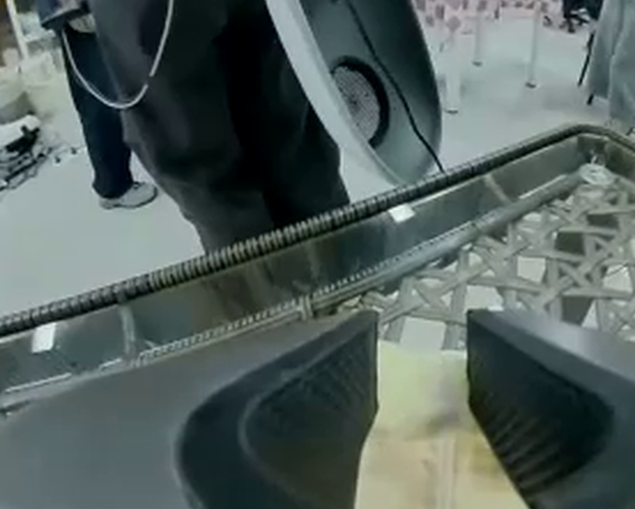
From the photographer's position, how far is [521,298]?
0.19m

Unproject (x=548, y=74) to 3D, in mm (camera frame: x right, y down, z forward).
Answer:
(1517, -1144, 1756)

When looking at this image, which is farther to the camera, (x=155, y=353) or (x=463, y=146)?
(x=463, y=146)

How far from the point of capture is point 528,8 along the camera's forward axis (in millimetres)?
1246

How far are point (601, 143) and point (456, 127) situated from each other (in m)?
1.40

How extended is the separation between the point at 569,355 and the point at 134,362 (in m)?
0.22

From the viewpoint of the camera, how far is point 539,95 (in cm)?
160.4

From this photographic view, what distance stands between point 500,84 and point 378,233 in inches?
83.06

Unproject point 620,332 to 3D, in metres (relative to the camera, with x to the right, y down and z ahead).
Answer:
(0.165, 0.058, 0.158)

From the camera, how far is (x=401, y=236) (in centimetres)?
23.5

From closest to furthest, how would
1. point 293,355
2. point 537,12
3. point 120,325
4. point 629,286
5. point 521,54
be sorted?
point 293,355
point 629,286
point 120,325
point 537,12
point 521,54

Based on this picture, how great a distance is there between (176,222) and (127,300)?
4.025ft

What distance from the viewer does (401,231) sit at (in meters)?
0.24

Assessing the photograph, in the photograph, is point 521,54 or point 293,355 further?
point 521,54

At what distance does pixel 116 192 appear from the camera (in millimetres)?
1501

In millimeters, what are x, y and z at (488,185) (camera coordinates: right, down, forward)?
(133, -50, 249)

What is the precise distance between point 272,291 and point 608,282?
0.21 m

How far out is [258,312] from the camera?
22.1 cm

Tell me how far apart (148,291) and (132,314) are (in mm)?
18

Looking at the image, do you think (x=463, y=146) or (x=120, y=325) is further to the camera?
(x=463, y=146)

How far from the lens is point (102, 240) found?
1.37 meters

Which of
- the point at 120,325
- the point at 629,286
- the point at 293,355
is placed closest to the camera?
the point at 293,355

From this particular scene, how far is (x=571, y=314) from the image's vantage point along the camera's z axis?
0.17 meters
